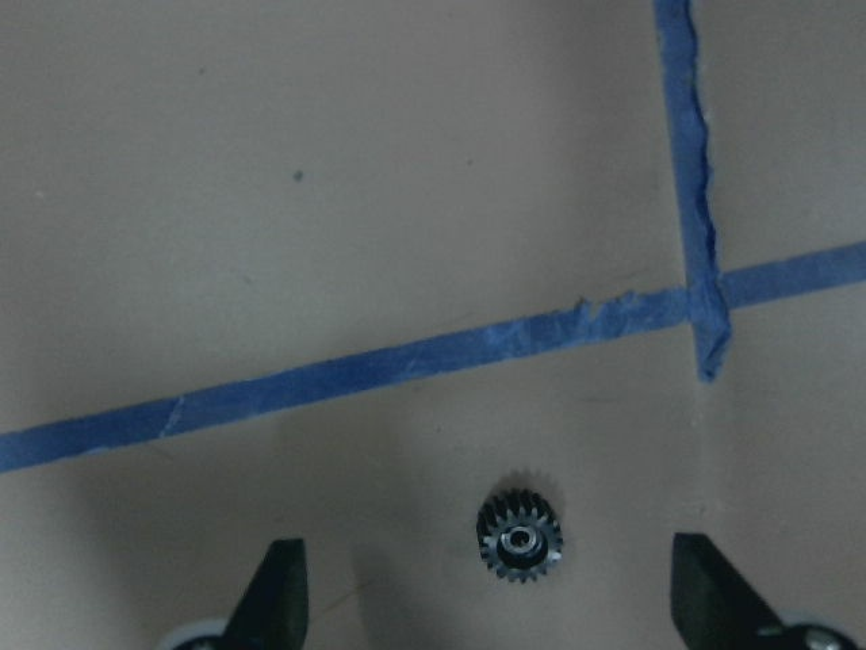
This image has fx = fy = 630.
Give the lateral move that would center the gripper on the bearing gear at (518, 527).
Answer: 0.9 centimeters right
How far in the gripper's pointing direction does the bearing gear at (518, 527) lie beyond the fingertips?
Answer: 0.5 centimeters
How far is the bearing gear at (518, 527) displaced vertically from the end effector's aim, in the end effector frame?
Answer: 0.4 centimeters up
